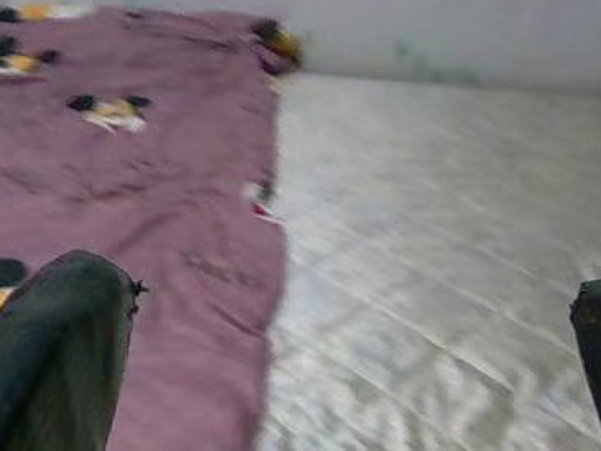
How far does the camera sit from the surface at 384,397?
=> around 608 millimeters
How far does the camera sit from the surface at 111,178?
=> around 865 millimeters
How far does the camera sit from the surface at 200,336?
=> around 628 millimeters
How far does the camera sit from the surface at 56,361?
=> around 70 millimeters
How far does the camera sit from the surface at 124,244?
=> around 745 millimeters
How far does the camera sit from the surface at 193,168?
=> around 899 millimeters
